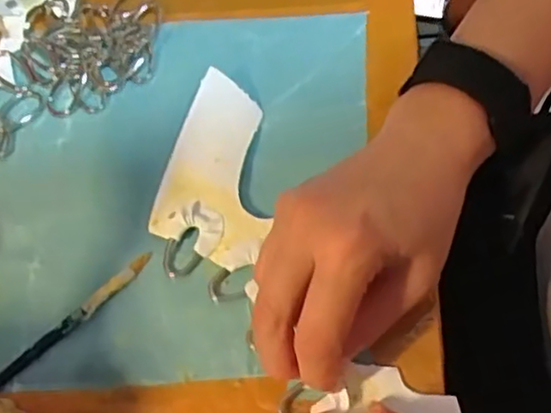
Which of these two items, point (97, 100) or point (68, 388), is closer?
point (68, 388)

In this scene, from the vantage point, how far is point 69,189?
38.4 centimetres

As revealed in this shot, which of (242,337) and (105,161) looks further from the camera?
(105,161)

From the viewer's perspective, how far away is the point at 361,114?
0.383 meters

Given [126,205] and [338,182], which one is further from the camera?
[126,205]

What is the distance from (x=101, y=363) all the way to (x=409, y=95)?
0.199 meters

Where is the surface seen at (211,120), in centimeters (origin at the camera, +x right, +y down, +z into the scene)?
(-3.5, -4.7, 37.8)

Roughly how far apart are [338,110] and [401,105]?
0.065 metres

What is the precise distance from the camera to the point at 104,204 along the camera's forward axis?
1.239ft

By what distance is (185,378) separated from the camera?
0.320 meters

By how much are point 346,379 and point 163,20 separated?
0.261m

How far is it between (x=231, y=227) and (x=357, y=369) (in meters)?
0.099

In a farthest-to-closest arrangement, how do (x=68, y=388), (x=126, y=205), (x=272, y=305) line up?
(x=126, y=205) → (x=68, y=388) → (x=272, y=305)

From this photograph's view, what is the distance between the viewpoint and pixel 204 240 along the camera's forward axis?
0.348 metres

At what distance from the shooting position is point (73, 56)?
0.422 metres

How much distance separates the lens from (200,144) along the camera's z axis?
37.3 cm

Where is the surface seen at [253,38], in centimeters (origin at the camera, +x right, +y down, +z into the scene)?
(-1.3, -10.2, 41.9)

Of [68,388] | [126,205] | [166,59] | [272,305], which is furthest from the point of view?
[166,59]

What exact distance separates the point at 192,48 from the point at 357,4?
10.6 cm

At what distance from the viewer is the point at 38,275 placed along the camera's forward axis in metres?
0.355

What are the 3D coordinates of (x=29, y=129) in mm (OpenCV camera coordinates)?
(-144, -44, 407)

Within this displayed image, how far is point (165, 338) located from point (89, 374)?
0.039m

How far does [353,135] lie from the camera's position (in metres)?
0.382
